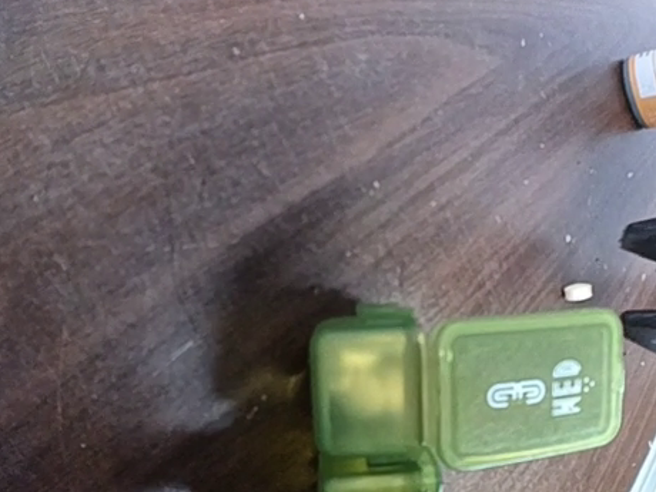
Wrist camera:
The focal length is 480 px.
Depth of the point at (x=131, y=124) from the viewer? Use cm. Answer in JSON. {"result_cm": 9.6}
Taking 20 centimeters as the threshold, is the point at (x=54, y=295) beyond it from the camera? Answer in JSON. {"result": false}
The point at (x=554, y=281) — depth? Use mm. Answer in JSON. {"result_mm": 184}
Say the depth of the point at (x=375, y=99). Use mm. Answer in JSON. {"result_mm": 136}
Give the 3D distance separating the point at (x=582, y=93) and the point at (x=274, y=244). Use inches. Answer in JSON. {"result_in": 7.8}
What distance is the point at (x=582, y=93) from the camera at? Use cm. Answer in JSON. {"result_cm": 22.0}
